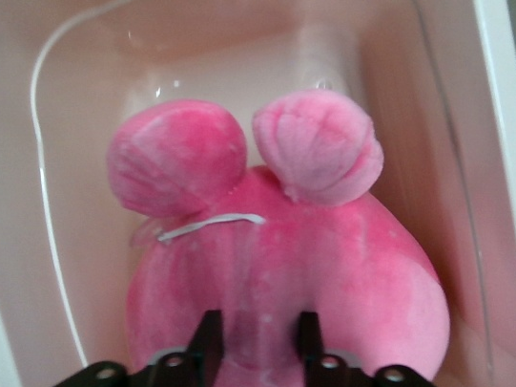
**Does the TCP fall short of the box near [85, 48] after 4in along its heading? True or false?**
false

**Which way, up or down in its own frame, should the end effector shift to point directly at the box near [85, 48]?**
up

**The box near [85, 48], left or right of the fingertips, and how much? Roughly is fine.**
4in left

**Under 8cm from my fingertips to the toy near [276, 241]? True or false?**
true

